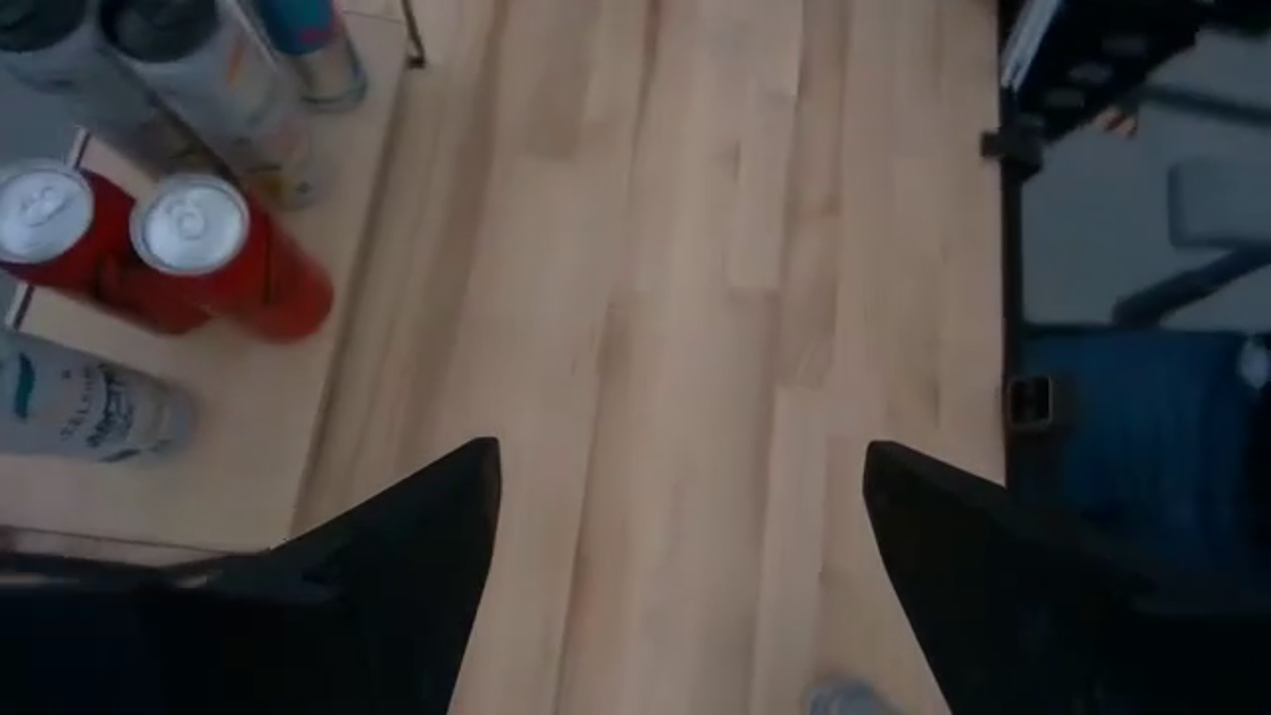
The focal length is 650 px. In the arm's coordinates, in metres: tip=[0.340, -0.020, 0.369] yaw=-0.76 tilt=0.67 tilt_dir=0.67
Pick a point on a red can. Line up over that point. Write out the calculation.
Red can: pixel (68, 251)
Spot straight below the gripper: (596, 550)
Offset right in the image: about -0.270 m
Offset up in the image: about 0.133 m
Image right, in the arm's axes = (cos(yaw), sin(yaw)) = (cos(-0.76), sin(-0.76)) = (0.725, -0.689)
Image up, in the arm's axes = (-sin(yaw), cos(yaw)) = (0.689, 0.725)
Move = offset right * image right + offset up * image up = -0.270 * (0.725, -0.689) + 0.133 * (0.689, 0.725) = (-0.104, 0.282) m
New position = tip + move = (0.340, -0.020) + (-0.104, 0.282) = (0.236, 0.262) m
Distance to move = sqrt((-0.104)^2 + 0.282^2) = 0.301 m
Lined up before the move (within 0.02 m)? 0.301 >= 0.02, so no
